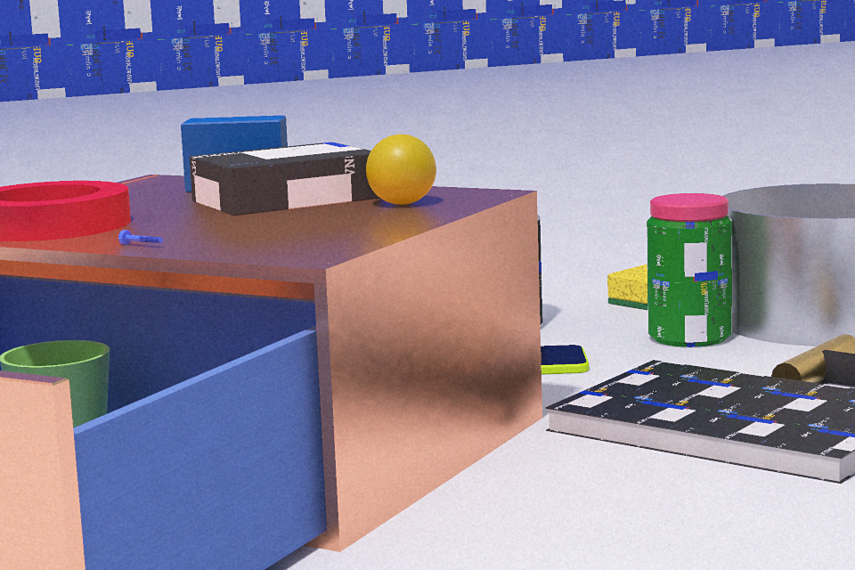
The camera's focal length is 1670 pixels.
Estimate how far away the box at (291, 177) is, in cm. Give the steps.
True size ≈ 13.3 cm
Edges: (192, 187), (365, 170)
Size in the image = √((365 - 192)² + (187 - 170)²) = 174 px
Distance from the camera = focal length × true size / size in the image = 1670 × 13.3 / 174 = 127.6 cm
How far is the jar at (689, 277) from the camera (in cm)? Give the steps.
True size ≈ 13.7 cm
Edges: (689, 193), (689, 346)
Size in the image = 346 - 193 = 153 px
Distance from the camera = focal length × true size / size in the image = 1670 × 13.7 / 153 = 149.5 cm
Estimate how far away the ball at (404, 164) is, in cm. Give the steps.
True size ≈ 5.0 cm
Edges: (376, 193), (425, 144)
Size in the image = √((425 - 376)² + (193 - 144)²) = 69 px
Distance from the camera = focal length × true size / size in the image = 1670 × 5.0 / 69 = 121.0 cm
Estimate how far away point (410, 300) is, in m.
1.087
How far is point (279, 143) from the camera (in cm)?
130.1
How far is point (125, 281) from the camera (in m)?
1.388
